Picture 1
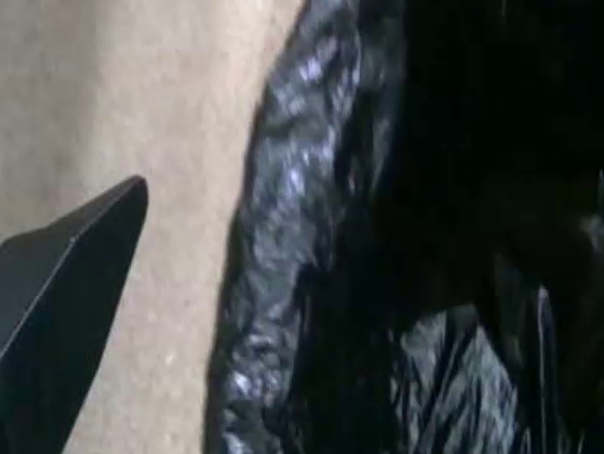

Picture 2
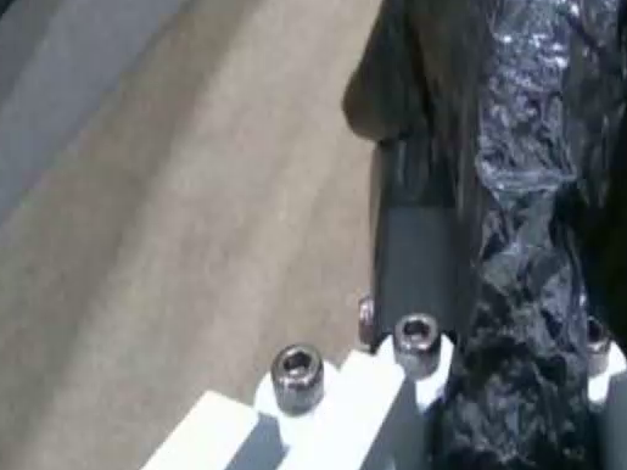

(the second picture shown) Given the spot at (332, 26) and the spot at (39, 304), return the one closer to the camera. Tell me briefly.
The spot at (39, 304) is nearer the lens.
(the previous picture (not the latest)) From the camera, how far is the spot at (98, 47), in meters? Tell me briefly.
Depth: 0.449 metres.
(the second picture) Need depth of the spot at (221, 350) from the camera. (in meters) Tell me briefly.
It's about 0.525 metres away.
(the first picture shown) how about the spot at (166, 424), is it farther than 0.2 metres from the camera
yes
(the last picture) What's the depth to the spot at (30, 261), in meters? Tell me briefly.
Roughly 0.576 metres from the viewpoint.
